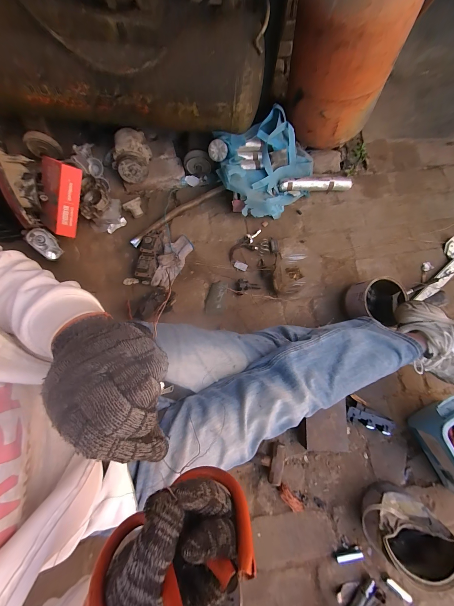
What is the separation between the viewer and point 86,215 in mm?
838

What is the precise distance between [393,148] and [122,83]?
99.8cm

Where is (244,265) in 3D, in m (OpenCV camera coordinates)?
(0.062, -0.130, 0.863)

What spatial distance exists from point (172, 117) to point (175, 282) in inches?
20.37

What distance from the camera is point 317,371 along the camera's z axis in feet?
1.798

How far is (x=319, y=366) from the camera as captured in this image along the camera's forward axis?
21.87 inches

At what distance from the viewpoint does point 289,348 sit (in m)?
0.544

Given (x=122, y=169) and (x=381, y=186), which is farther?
(x=381, y=186)

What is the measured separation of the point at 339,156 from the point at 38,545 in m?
1.235

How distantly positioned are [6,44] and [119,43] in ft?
0.968

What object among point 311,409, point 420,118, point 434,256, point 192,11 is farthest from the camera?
point 420,118

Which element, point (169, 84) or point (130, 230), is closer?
point (169, 84)

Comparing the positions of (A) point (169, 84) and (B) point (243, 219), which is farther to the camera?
(B) point (243, 219)

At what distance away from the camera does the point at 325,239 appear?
34.88 inches

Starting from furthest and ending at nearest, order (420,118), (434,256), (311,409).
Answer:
(420,118)
(434,256)
(311,409)

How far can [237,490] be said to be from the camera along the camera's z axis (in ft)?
0.648

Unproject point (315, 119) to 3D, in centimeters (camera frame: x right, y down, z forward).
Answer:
(29.5, -61.3, 82.3)

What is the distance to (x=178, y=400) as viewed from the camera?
49.8cm

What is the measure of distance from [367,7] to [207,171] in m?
0.591

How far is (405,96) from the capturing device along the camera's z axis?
1034 millimetres

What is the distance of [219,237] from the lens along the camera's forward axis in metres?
0.895

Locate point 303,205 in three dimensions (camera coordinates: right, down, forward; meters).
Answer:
(0.287, -0.365, 0.921)

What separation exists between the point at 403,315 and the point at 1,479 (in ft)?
2.654
